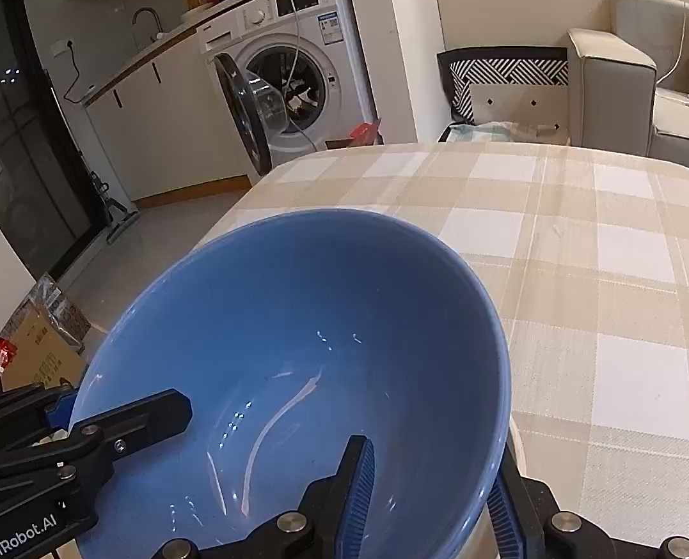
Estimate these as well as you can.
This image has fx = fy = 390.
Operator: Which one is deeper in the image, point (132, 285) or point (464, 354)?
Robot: point (132, 285)
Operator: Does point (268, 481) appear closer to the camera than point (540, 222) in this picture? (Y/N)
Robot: Y
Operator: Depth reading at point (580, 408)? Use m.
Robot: 0.198
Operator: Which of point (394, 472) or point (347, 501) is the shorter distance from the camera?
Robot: point (347, 501)
